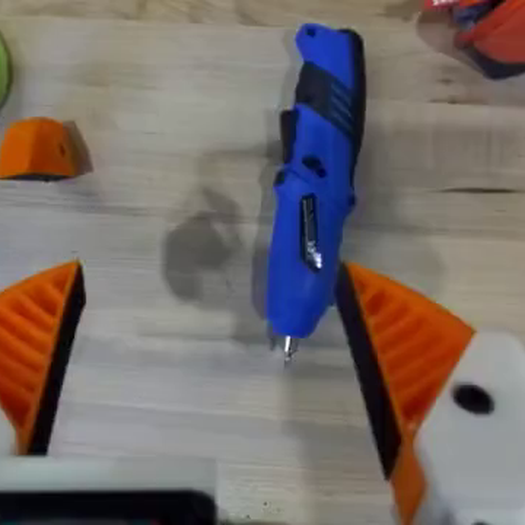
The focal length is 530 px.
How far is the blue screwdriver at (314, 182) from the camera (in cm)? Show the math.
Actual size: about 21.4 cm
Opposite edges: (295, 351), (332, 30)
Size in pixels = sqrt((332 - 295)^2 + (351 - 30)^2) = 323 px
Depth = focal length * actual size / size in pixels = 530 * 21.4 / 323 = 35.1 cm
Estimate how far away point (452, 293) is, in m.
0.384
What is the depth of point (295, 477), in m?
0.408
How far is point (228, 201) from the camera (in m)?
0.384
